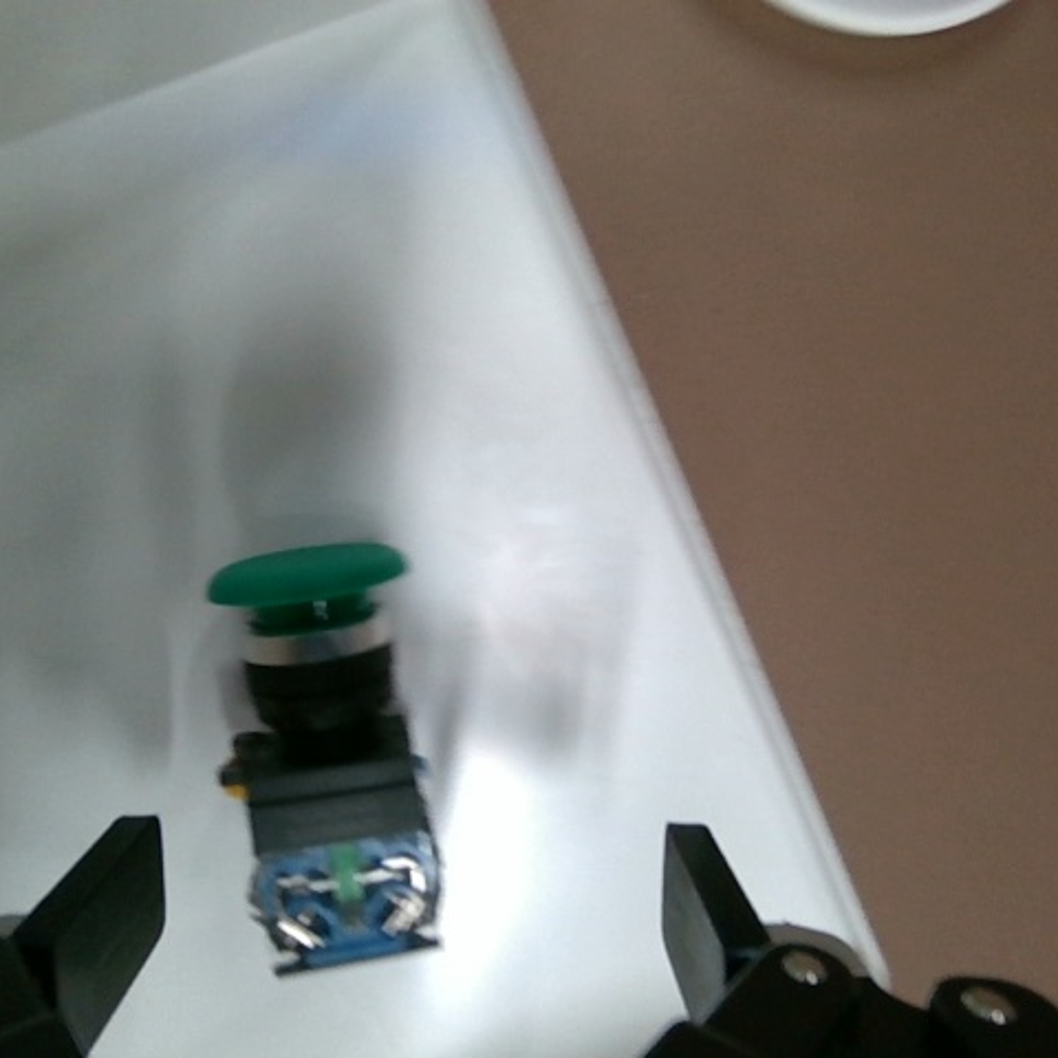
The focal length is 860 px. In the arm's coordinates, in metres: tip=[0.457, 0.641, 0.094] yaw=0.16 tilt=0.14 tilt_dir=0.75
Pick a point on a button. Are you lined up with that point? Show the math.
Button: pixel (316, 719)
Where the gripper would land: (418, 825)
Gap right in the picture: about -0.020 m
Gap up in the picture: about 0.020 m
Picture right, in the arm's axes = (cos(yaw), sin(yaw)) = (cos(0.16), sin(0.16)) = (0.987, 0.159)
Picture up, in the arm's axes = (-sin(yaw), cos(yaw)) = (-0.159, 0.987)
Move = gap right * picture right + gap up * picture up = -0.020 * (0.987, 0.159) + 0.020 * (-0.159, 0.987) = (-0.023, 0.017) m
Goal = tip + move = (0.457, 0.641) + (-0.023, 0.017) = (0.434, 0.658) m
Distance to move = sqrt((-0.023)^2 + 0.017^2) = 0.029 m
Lined up (within 0.02 m)? 0.029 >= 0.02, so no
